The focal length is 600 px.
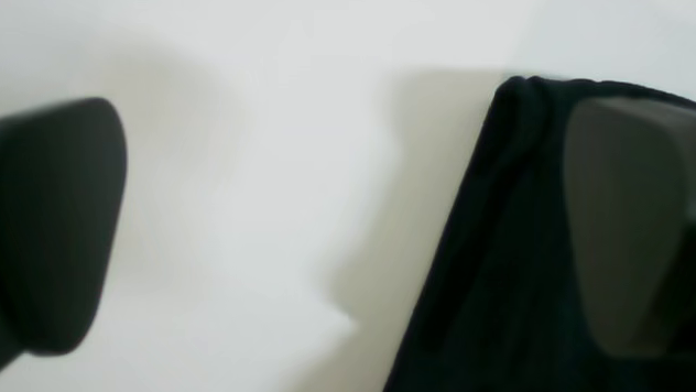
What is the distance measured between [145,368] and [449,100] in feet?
0.484

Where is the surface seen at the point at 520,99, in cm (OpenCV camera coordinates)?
(5.8, -3.3, 20.0)

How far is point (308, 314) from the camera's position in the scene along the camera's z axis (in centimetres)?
21.2

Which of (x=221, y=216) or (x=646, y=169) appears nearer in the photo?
(x=646, y=169)

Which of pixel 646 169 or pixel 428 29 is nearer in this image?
pixel 646 169

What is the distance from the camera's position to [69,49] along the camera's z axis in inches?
9.68

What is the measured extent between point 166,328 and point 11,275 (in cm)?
15.3

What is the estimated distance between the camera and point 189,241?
226 mm

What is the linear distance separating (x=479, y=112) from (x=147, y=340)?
147 mm

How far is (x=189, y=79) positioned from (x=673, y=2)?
175 millimetres

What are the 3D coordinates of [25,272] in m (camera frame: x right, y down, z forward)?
(-0.042, 0.010, 0.080)

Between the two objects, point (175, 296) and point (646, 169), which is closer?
point (646, 169)

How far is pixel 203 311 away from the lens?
0.725ft

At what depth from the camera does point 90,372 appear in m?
0.229

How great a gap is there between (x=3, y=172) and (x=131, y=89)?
17.2 centimetres

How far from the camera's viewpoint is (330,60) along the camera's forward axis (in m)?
0.220

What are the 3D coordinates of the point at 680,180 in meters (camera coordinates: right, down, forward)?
(0.039, -0.002, 0.068)

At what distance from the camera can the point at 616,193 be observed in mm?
83

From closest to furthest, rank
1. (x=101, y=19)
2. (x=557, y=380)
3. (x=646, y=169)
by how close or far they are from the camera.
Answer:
(x=646, y=169) < (x=557, y=380) < (x=101, y=19)

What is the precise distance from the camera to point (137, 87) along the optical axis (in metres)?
0.237

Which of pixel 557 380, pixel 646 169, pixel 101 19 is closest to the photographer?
pixel 646 169

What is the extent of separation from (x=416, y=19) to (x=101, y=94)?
0.421 feet

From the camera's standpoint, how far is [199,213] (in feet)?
0.741
